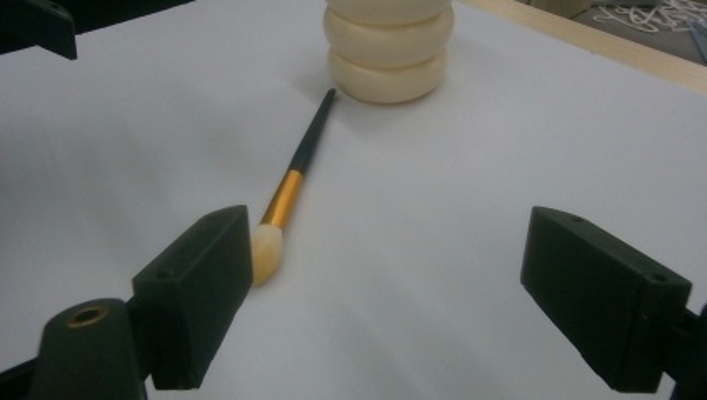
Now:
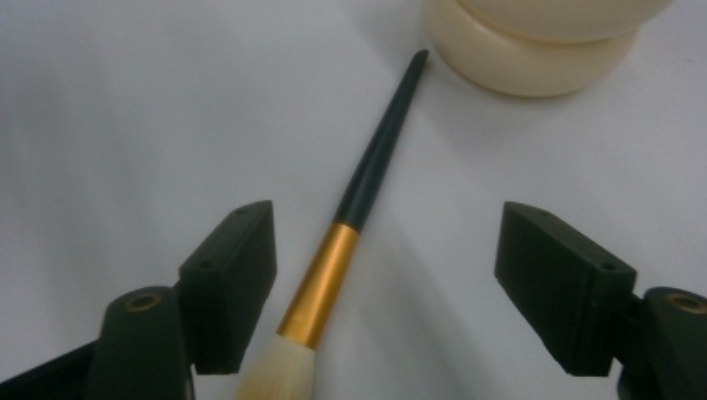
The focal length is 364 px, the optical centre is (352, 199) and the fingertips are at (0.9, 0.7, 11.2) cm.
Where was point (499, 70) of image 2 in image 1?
[374, 89]
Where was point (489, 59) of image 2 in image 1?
[367, 83]
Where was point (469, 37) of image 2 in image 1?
[353, 73]
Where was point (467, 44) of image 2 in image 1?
[353, 77]
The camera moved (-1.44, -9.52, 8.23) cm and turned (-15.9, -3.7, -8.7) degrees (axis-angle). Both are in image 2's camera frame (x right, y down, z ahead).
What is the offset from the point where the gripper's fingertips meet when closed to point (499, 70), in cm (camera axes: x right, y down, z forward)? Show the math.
Match in image 1: (374, 89)
Lens distortion: small
With the camera's turn undone = (374, 89) rotated by (15.9, 3.7, 8.7) degrees = (430, -28)
Disparity in y = -28 − 70 = -98 px
Pixels from centre = -28 − 199 = -227 px
Depth = (focal length × move down − pixels from centre × move ahead) ÷ disparity = (364 × (-9.52) − (-227) × 8.23) ÷ (-98) = (-3465.28 − (-1868.21)) ÷ (-98) = -1597.07 ÷ (-98) = 16.3 cm
Right of the camera = (x − centre x) × depth ÷ focal length = (499 − 352) × 16.3 ÷ 364 = 6.6 cm
Down from the camera = (y − centre y) × depth ÷ focal length = (70 − 199) × 16.3 ÷ 364 = -5.8 cm
From the fingertips = (right, down, depth) − fingertips = (6.6, -5.8, 16.3) − (0.9, 0.7, 11.2) = (5.7, -6.5, 5.1) cm
Would closing now pinch that exact spot? no
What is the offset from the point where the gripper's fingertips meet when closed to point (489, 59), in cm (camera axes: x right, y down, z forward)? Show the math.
Match in image 1: (367, 83)
Lens distortion: small
With the camera's turn undone = (367, 83) rotated by (15.9, 3.7, 8.7) degrees = (423, -37)
Disparity in y = -37 − 59 = -96 px
Pixels from centre = -37 − 199 = -236 px
Depth = (focal length × move down − pixels from centre × move ahead) ÷ disparity = (364 × (-9.52) − (-236) × 8.23) ÷ (-96) = (-3465.28 − (-1942.28)) ÷ (-96) = -1523 ÷ (-96) = 15.9 cm
Right of the camera = (x − centre x) × depth ÷ focal length = (489 − 352) × 15.9 ÷ 364 = 6.0 cm
Down from the camera = (y − centre y) × depth ÷ focal length = (59 − 199) × 15.9 ÷ 364 = -6.1 cm
From the fingertips = (right, down, depth) − fingertips = (6.0, -6.1, 15.9) − (0.9, 0.7, 11.2) = (5.1, -6.8, 4.7) cm
Would closing now pinch that exact spot? no
